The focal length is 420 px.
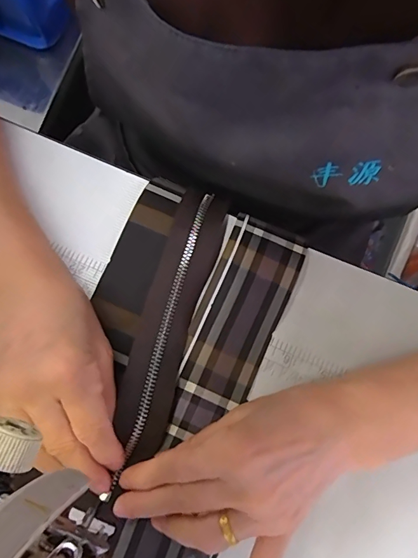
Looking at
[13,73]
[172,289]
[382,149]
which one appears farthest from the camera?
[13,73]

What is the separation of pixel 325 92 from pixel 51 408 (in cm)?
20.3

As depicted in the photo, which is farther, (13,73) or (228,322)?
(13,73)

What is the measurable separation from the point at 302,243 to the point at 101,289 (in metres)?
0.14

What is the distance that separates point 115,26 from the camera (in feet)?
0.73

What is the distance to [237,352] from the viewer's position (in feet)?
0.88

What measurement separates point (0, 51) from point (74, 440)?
0.57 m

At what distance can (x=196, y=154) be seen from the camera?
0.28 m

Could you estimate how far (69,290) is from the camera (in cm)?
23.8

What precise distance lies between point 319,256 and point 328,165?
2.67 inches

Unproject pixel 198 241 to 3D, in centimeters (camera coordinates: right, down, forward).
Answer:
(-0.7, -2.4, 27.4)

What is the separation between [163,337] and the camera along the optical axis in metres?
0.26

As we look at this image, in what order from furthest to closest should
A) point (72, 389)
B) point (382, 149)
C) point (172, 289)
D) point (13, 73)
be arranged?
1. point (13, 73)
2. point (172, 289)
3. point (382, 149)
4. point (72, 389)

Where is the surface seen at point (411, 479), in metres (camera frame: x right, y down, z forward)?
(0.125, 0.124, 0.260)

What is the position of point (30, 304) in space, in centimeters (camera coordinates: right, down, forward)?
(-9.6, 1.3, 22.6)

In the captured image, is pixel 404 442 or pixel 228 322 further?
pixel 228 322

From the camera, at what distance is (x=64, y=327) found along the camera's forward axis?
0.22 m

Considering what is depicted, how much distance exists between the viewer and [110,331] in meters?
0.26

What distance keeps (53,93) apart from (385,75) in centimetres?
51.8

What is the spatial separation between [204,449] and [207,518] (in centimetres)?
3.8

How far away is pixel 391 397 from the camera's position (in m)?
0.23

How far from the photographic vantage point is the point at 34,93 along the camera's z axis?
1.897ft
